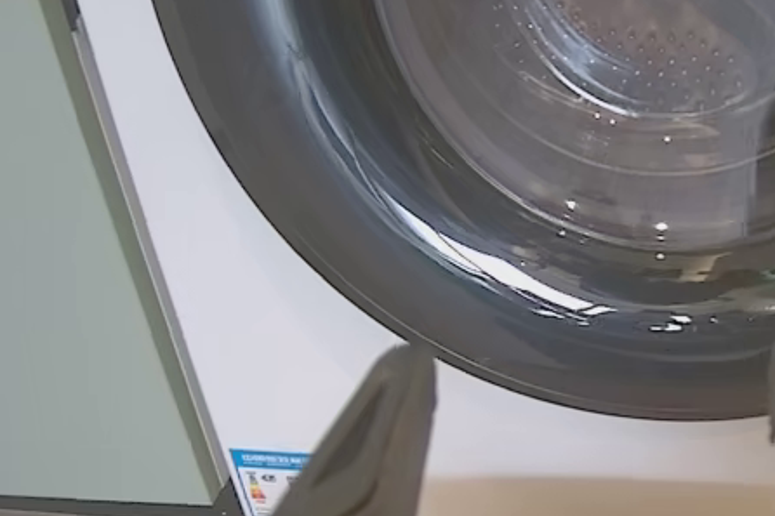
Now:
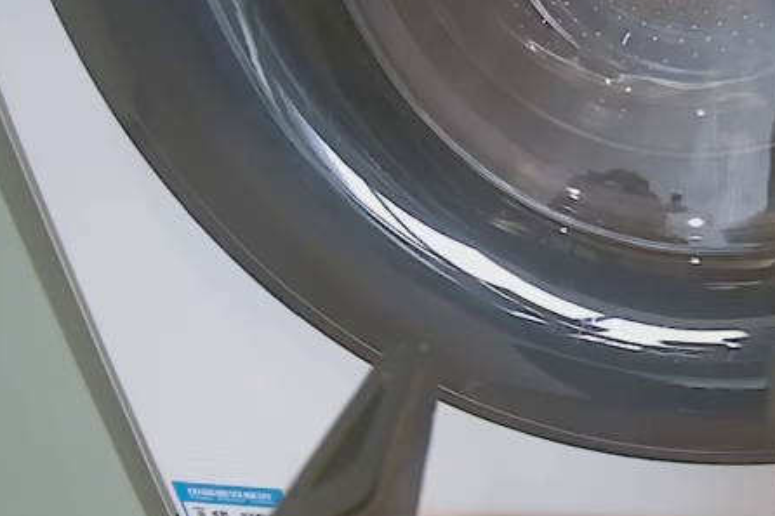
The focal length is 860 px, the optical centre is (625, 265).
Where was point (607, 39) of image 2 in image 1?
[595, 75]
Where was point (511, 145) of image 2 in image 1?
[519, 164]
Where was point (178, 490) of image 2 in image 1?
[233, 457]
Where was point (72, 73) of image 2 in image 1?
[170, 108]
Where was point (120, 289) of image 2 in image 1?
[196, 282]
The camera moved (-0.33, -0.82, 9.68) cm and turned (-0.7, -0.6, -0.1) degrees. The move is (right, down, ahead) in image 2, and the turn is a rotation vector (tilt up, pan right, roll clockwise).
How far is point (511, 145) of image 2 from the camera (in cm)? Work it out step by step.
Same point in image 1: (519, 164)
Lens distortion: small
With the camera's turn undone = (519, 164) rotated by (0.7, 0.6, 0.1) degrees = (528, 153)
Parallax in x = 528 - 511 = 17 px
Pixels from centre = 528 - 625 = -97 px
Depth = (focal length · move right - pixels from centre · move ahead) / parallax = (860 · (-0.33) - (-97) · 9.68) / 17 = (-283.8 - (-938.96)) / 17 = 655.16 / 17 = 38.5 cm
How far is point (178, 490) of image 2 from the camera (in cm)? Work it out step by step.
Same point in image 1: (233, 457)
Lens distortion: small
With the camera's turn undone = (233, 457) rotated by (0.7, 0.6, 0.1) degrees = (245, 444)
Parallax in x = 245 - 178 = 67 px
Pixels from centre = 245 - 625 = -380 px
Depth = (focal length · move right - pixels from centre · move ahead) / parallax = (860 · (-0.33) - (-380) · 9.68) / 67 = (-283.8 - (-3678.4)) / 67 = 3394.6 / 67 = 50.7 cm
